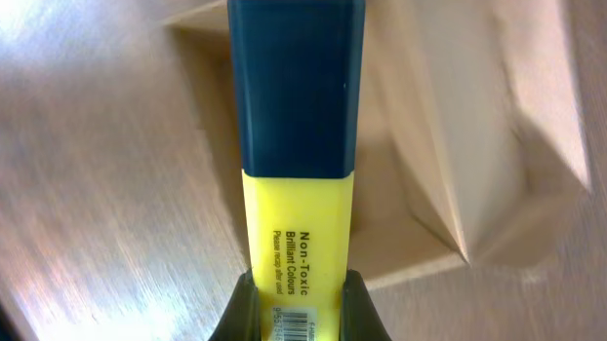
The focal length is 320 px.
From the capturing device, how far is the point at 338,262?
71mm

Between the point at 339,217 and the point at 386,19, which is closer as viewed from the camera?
the point at 339,217

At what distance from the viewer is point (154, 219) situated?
0.301m

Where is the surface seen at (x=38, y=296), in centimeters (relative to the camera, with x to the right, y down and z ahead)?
(-26.6, 12.7, 31.4)

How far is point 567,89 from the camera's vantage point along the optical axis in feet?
0.879

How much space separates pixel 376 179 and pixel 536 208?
0.153 metres

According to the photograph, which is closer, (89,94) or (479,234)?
(479,234)

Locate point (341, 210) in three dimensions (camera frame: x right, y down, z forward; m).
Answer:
(0.008, 0.008, 0.066)

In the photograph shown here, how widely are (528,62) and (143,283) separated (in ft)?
1.330

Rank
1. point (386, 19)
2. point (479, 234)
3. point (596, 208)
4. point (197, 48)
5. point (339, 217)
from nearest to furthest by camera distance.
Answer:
point (339, 217) → point (479, 234) → point (197, 48) → point (386, 19) → point (596, 208)

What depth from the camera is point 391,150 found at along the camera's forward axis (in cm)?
28.9

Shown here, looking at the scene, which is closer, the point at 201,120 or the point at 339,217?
the point at 339,217

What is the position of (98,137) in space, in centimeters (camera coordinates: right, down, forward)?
(-19.0, -3.0, 29.0)

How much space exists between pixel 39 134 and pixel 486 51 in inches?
16.20

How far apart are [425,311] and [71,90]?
39.4 cm

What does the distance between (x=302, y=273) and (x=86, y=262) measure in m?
0.326

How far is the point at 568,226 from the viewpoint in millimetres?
297

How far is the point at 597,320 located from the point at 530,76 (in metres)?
0.250

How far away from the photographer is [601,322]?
310 mm

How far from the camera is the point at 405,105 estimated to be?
0.927 ft

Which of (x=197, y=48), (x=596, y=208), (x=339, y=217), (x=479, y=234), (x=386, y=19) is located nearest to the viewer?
(x=339, y=217)

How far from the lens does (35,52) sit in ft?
0.917

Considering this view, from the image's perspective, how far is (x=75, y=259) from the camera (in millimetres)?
308
